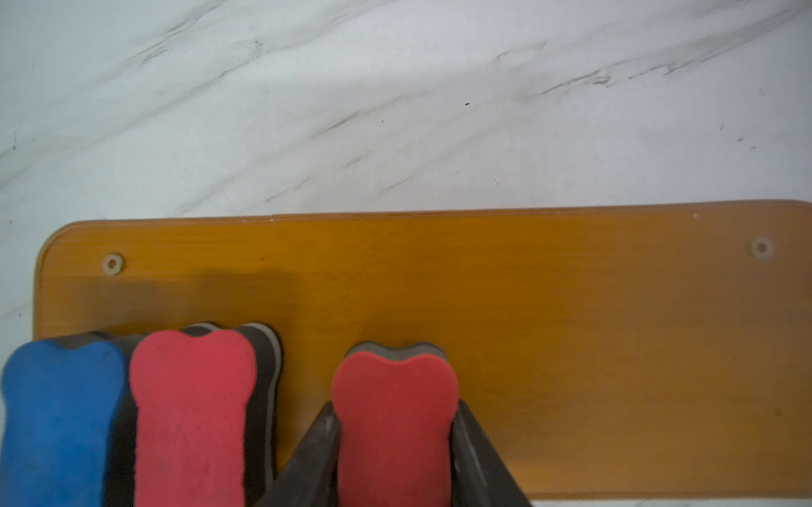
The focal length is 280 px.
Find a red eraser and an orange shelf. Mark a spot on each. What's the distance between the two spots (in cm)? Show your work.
Red eraser: at (393, 442), depth ≈ 8.0 cm
Orange shelf: at (592, 329), depth ≈ 10.5 cm
Gap in the image plane ≈ 7.7 cm
Depth gap = 10.5 − 8.0 = 2.5 cm
Total distance = √(gap in the image plane² + depth gap²) = √(7.7² + 2.5²) = 8.1 cm
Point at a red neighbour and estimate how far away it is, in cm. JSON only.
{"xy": [193, 416], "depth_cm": 8.6}
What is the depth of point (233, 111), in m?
0.264
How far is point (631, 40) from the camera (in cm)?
26.4
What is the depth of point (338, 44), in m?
0.267
